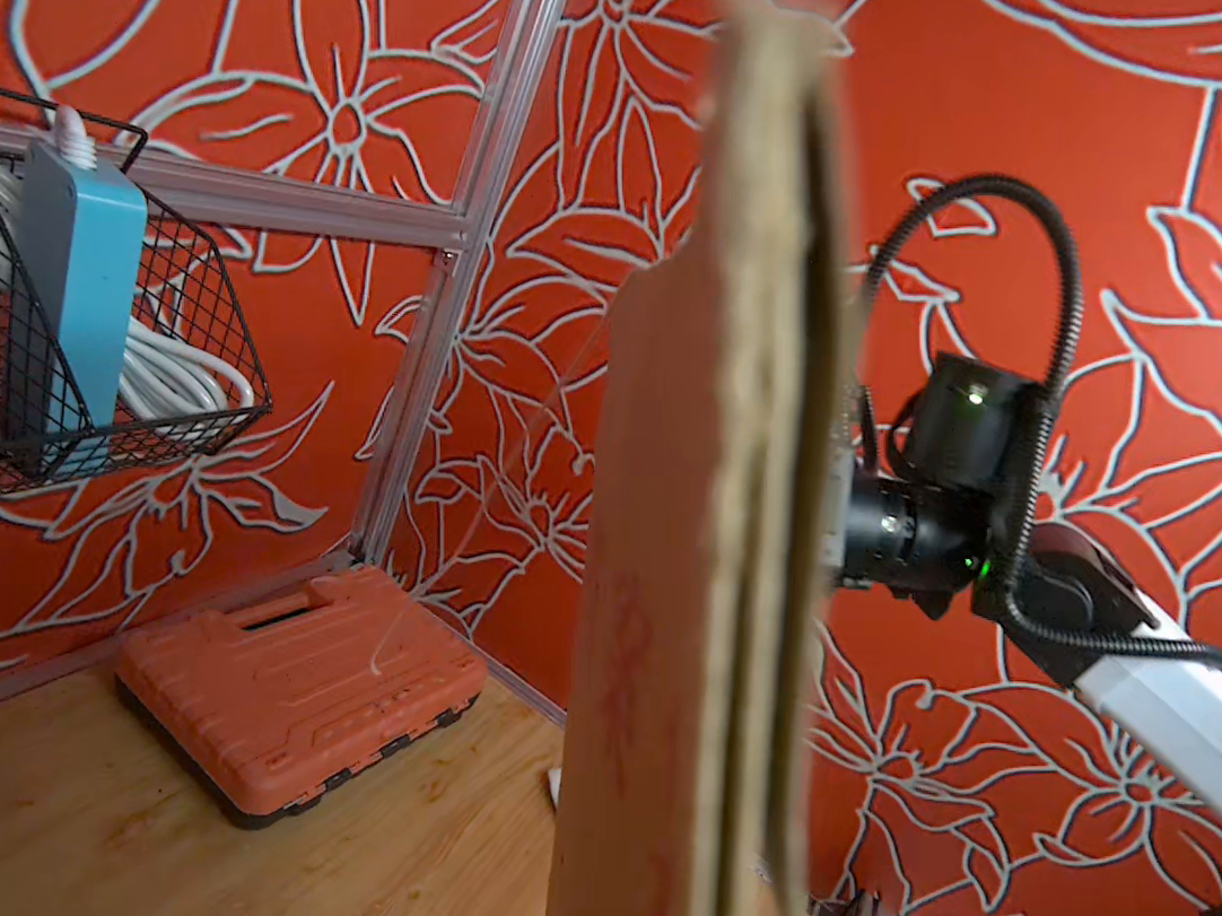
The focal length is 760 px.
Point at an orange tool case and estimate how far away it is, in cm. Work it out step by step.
Position in the image: (300, 685)
Opposite edges: (179, 745), (417, 604)
Size in the image = √((417 - 179)² + (745 - 604)²) = 277 px
True size ≈ 25.6 cm
Distance = focal length · true size / size in the image = 760 · 25.6 / 277 = 70.2 cm
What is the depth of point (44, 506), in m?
0.58
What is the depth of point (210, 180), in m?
0.54
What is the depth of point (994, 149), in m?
0.65
